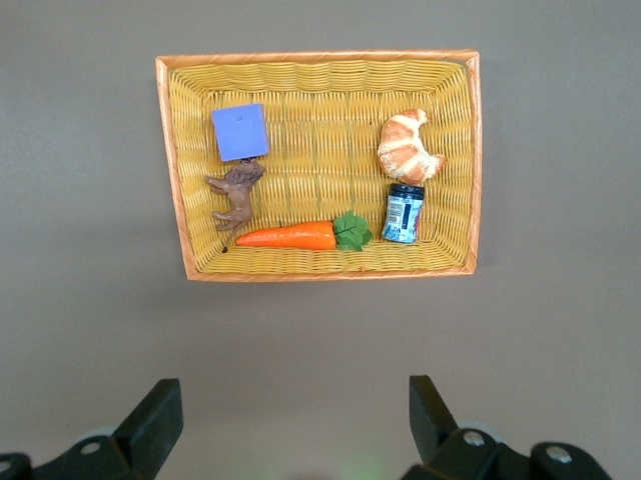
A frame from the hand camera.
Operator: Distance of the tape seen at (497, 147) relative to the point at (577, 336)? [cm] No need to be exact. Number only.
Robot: Not found
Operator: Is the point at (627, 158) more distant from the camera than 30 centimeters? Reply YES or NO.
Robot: YES
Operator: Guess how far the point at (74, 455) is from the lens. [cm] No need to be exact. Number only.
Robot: 10
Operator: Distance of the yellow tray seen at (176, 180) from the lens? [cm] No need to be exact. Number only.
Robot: 49
